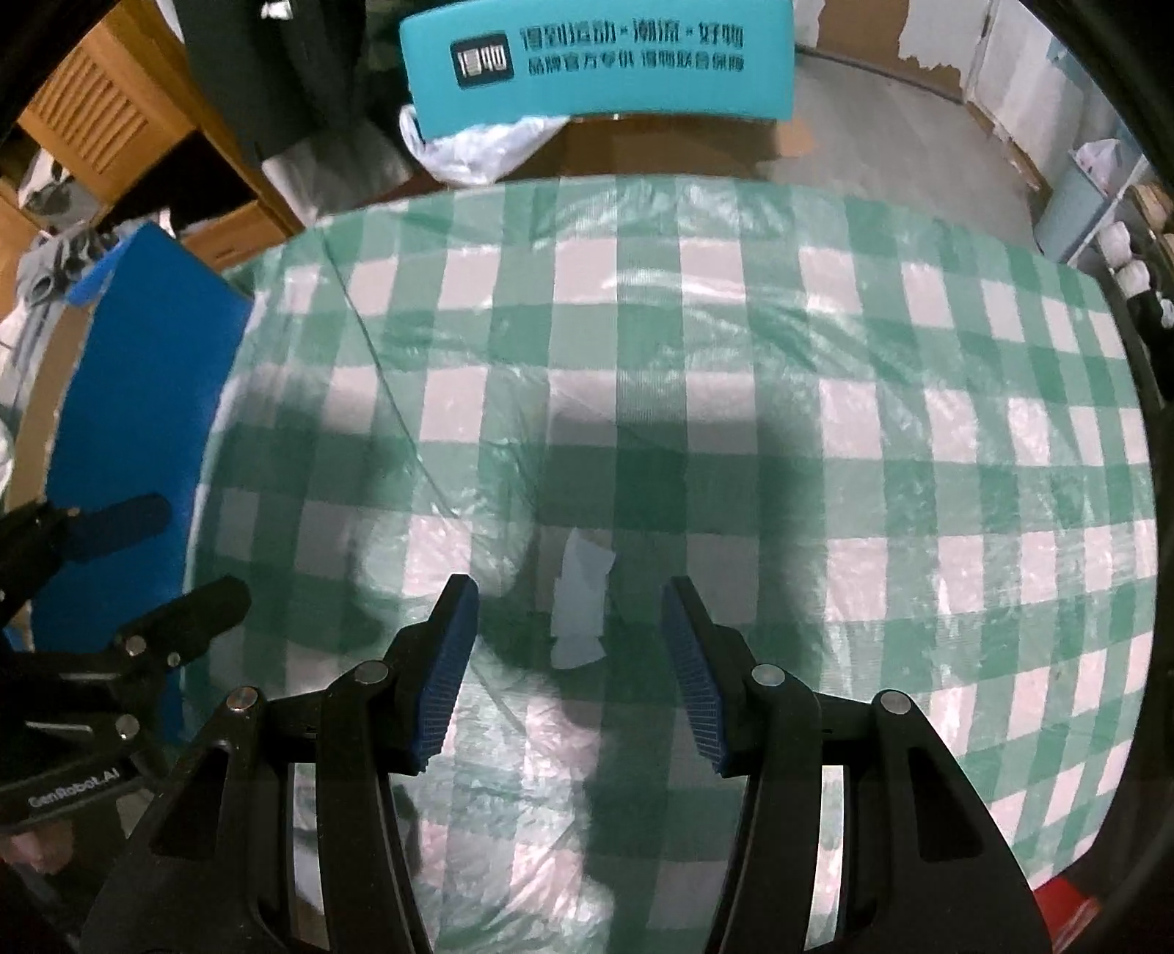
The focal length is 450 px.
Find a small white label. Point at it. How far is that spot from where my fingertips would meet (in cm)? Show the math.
Where the fingertips would meet: pixel (572, 599), depth ≈ 12.9 cm
Small white label: pixel (582, 601), depth ≈ 17.2 cm
Forward = object depth - fingertip depth = 17.2 - 12.9 = 4.3 cm
Right of the fingertips ≈ 0.5 cm
Down from the fingertips ≈ 1.3 cm
Distance = sqrt(forward^2 + right^2 + down^2) = sqrt(4.3^2 + 0.5^2 + 1.3^2) = 4.5 cm
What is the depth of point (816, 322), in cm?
17.7
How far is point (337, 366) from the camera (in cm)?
20.8
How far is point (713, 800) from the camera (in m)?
0.14
